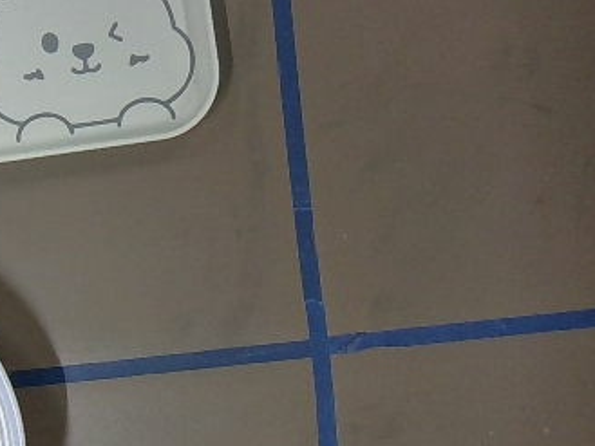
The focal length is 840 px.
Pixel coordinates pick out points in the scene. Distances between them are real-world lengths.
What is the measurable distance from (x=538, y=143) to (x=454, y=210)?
0.180 feet

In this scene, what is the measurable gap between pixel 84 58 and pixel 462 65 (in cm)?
20.1

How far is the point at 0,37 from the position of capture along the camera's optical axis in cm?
44.8

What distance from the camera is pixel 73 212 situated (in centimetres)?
45.6

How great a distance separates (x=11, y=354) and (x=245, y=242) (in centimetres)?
14.7

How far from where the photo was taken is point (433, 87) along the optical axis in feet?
1.515

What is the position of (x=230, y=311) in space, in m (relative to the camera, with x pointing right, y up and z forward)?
(-0.037, -0.049, 0.463)

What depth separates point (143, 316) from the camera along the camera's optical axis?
0.461m

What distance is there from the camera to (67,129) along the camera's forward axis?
0.452 m

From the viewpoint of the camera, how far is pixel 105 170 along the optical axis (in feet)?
1.495

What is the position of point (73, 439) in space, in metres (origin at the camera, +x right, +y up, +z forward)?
(-0.127, -0.123, 0.463)

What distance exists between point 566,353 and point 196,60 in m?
0.256

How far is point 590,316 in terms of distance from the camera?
1.549 ft

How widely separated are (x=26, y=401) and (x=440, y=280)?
241mm

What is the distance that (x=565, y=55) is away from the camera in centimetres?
46.4

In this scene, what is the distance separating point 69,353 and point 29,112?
0.135 meters

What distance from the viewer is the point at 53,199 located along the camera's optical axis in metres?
0.455

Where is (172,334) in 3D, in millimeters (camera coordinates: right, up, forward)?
(-69, -62, 462)
